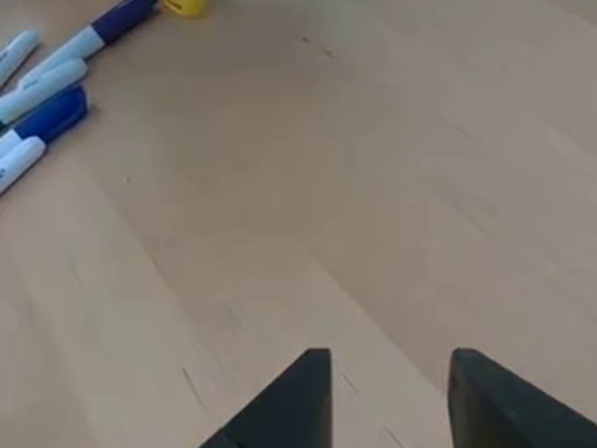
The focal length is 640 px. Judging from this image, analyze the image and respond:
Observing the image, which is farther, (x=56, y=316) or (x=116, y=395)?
(x=56, y=316)

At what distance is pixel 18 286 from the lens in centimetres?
26.5

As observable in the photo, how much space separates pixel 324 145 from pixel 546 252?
98 millimetres

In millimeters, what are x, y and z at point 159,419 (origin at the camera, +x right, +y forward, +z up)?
(-44, 204, -62)

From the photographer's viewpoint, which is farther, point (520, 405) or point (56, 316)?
point (56, 316)

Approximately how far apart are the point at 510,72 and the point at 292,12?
0.118 meters

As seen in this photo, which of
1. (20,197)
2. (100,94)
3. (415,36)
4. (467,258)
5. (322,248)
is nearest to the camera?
(467,258)

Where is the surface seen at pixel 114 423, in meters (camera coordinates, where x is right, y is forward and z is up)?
(-0.059, 0.209, -0.065)

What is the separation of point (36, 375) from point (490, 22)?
22.1 centimetres

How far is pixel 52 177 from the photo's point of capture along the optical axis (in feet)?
0.991

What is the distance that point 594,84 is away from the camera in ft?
0.740

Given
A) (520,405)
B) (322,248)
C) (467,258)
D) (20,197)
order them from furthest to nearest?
(20,197) → (322,248) → (467,258) → (520,405)

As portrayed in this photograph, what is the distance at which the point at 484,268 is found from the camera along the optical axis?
0.196 m

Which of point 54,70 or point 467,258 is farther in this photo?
point 54,70

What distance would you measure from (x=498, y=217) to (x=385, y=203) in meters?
0.040

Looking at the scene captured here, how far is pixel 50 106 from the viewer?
1.050ft

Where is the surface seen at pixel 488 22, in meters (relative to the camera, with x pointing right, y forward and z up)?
(0.078, 0.265, 0.081)

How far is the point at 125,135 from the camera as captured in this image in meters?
0.302

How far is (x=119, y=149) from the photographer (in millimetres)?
298

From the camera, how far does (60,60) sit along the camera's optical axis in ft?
1.129

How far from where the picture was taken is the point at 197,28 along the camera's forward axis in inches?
13.23

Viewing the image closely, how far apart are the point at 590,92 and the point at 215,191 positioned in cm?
14.3

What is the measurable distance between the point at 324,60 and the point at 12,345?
17.0cm
